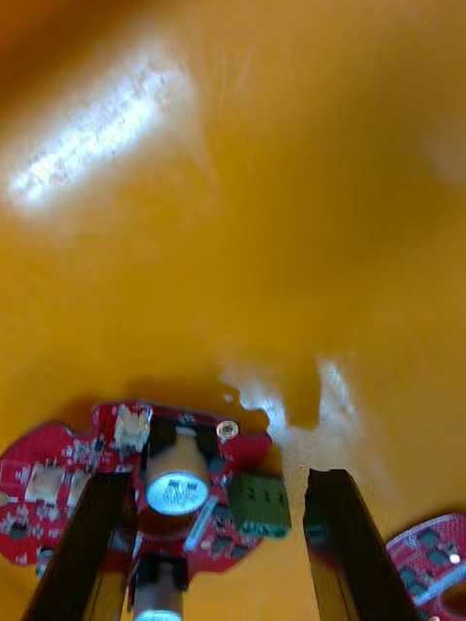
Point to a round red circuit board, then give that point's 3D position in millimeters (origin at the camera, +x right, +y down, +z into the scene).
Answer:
(57, 479), at (-48, 47, 105)

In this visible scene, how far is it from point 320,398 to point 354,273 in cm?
3.8

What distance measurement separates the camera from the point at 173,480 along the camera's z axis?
0.09m

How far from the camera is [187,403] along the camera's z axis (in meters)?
0.11

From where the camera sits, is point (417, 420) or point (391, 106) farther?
point (417, 420)

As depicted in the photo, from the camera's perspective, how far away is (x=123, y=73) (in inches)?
3.05

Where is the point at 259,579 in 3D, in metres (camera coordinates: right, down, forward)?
(0.010, 0.102, 0.148)

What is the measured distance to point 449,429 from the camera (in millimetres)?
116

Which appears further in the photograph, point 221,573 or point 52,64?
point 221,573

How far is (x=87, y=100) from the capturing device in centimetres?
8.0

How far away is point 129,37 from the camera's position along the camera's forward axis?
75 millimetres

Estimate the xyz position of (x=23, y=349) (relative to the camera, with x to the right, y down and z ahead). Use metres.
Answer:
(-0.059, 0.011, 0.106)

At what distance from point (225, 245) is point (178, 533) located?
0.10 metres

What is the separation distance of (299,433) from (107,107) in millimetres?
100

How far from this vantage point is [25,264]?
3.75 inches

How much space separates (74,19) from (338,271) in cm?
7.8

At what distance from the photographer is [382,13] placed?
7.3cm

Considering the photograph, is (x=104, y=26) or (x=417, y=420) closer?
(x=104, y=26)
